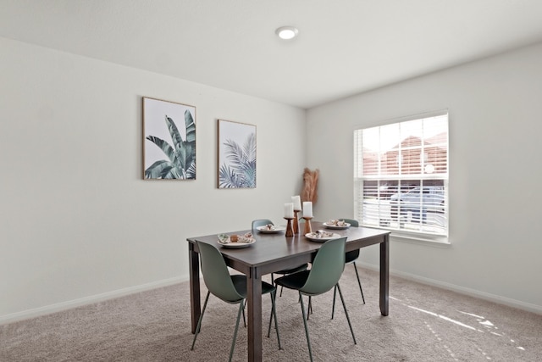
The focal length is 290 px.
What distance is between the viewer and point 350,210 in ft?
14.6

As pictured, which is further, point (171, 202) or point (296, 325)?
point (171, 202)

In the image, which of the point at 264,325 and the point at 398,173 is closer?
the point at 264,325

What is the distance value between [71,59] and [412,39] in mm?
3317

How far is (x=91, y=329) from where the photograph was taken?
2.47m

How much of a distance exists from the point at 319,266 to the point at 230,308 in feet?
4.38

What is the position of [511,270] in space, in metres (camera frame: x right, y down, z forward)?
(2.40, 0.89, 2.89)

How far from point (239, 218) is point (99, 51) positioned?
260cm

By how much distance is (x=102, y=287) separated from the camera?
3.08m

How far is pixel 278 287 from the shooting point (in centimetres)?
344

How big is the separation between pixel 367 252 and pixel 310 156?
185cm

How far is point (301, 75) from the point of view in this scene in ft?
11.6

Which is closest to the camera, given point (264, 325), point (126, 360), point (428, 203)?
point (126, 360)

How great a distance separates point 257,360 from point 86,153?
8.55 feet

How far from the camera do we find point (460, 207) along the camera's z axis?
3262 millimetres

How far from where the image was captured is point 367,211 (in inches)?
169

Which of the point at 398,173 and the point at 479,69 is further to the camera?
the point at 398,173

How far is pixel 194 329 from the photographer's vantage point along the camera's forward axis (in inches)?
94.1

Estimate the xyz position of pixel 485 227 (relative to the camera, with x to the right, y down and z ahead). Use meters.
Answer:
(2.27, 0.49, 3.08)

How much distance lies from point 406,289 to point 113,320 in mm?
3058

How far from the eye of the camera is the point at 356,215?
4379 mm

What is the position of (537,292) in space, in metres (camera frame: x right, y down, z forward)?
(2.52, 1.06, 2.75)

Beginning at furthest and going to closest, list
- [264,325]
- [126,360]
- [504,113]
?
[504,113] → [264,325] → [126,360]
